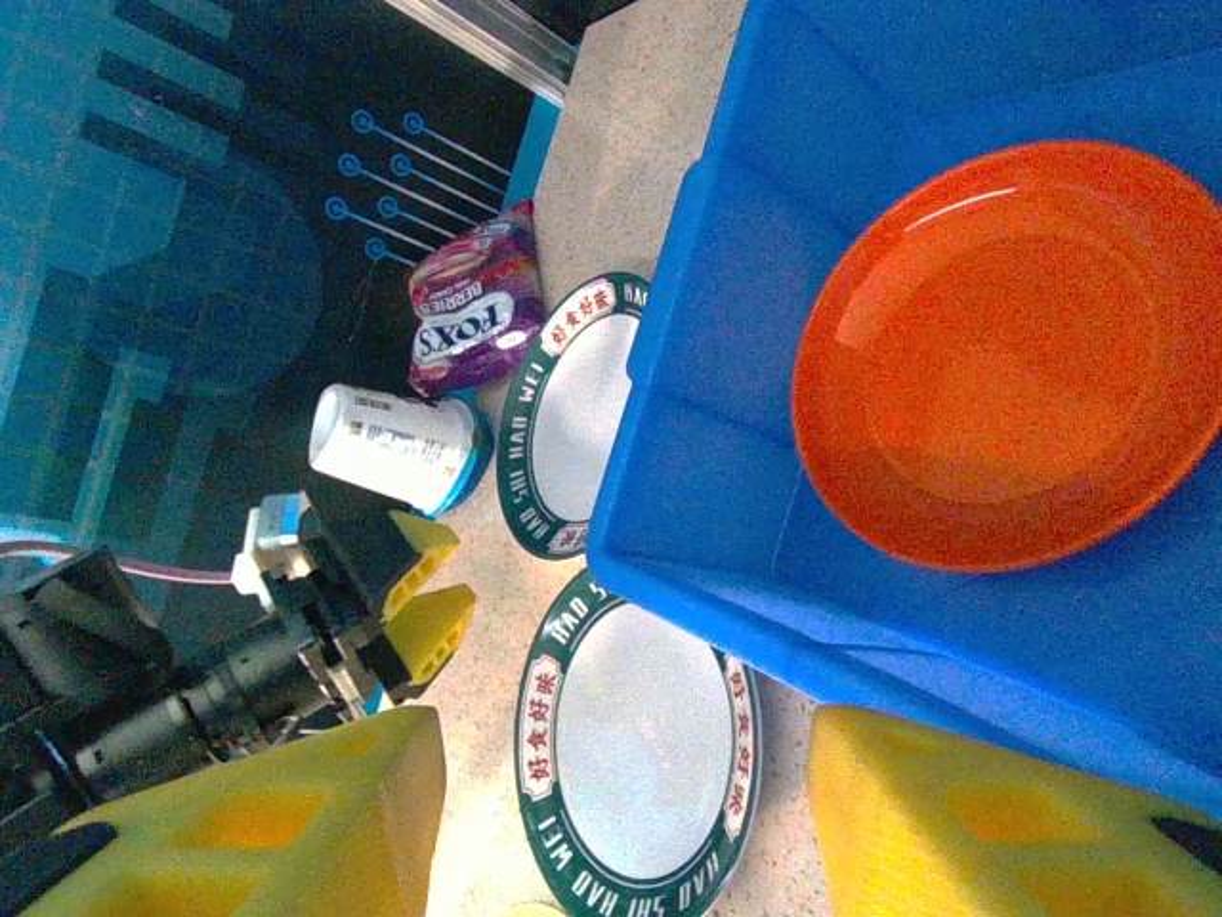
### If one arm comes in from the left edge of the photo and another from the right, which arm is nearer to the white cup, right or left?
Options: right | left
left

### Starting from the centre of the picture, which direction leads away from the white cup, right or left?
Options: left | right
right

